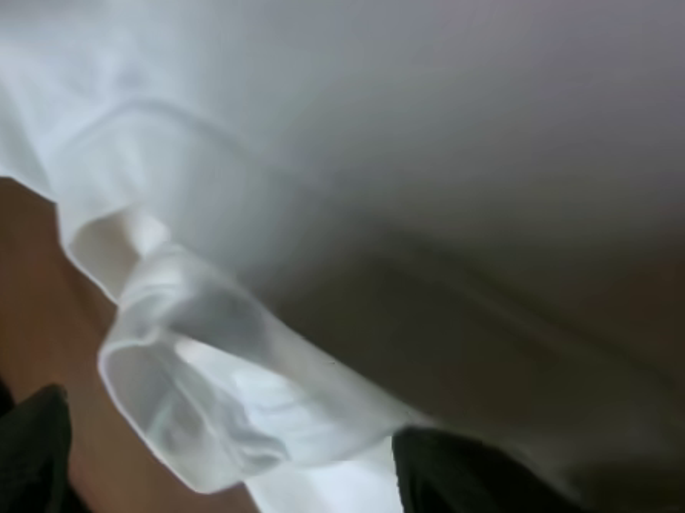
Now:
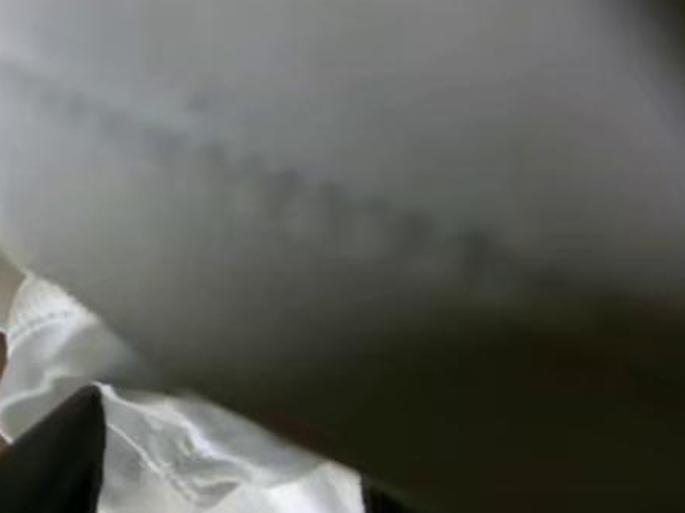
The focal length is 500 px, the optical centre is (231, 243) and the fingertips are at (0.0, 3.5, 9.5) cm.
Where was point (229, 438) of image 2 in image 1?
[284, 415]
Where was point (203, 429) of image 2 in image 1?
[263, 403]
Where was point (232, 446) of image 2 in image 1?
[286, 422]
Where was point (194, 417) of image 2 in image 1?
[257, 391]
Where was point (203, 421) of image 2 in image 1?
[264, 397]
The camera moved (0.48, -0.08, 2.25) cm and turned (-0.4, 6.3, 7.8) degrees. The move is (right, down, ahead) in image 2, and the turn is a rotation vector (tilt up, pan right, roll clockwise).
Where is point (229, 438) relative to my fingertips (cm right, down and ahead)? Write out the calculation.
Same point in image 1: (284, 415)
Lens distortion: small
Without the rotation = (284, 415) rotated by (0.4, -6.3, -7.8) degrees = (251, 405)
Disparity in y = 405 − 438 = -33 px
Pixels from centre = 405 − 243 = 162 px
Depth = (focal length × move down − pixels from centre × move ahead) ÷ disparity = (500 × (-0.08) − 162 × 2.25) ÷ (-33) = (-40 − 364.5) ÷ (-33) = -404.5 ÷ (-33) = 12.3 cm
Right of the camera = (x − centre x) × depth ÷ focal length = (229 − 231) × 12.3 ÷ 500 = 0.0 cm
Down from the camera = (y − centre y) × depth ÷ focal length = (438 − 243) × 12.3 ÷ 500 = 4.8 cm
Offset = (right, down, depth) − fingertips = (0.0, 4.8, 12.3) − (0.0, 3.5, 9.5) = (0.0, 1.3, 2.8) cm
If I closed now, would that point be between the fingertips? no
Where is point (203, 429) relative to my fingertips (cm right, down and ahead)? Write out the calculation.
Same point in image 1: (263, 403)
Lens distortion: small
Without the rotation = (263, 403) rotated by (0.4, -6.3, -7.8) degrees = (229, 397)
Disparity in y = 397 − 429 = -32 px
Pixels from centre = 397 − 243 = 154 px
Depth = (focal length × move down − pixels from centre × move ahead) ÷ disparity = (500 × (-0.08) − 154 × 2.25) ÷ (-32) = (-40 − 346.5) ÷ (-32) = -386.5 ÷ (-32) = 12.1 cm
Right of the camera = (x − centre x) × depth ÷ focal length = (203 − 231) × 12.1 ÷ 500 = -0.7 cm
Down from the camera = (y − centre y) × depth ÷ focal length = (429 − 243) × 12.1 ÷ 500 = 4.5 cm
Offset = (right, down, depth) − fingertips = (-0.7, 4.5, 12.1) − (0.0, 3.5, 9.5) = (-0.7, 1.0, 2.6) cm
If I closed now, would that point be between the fingertips? no
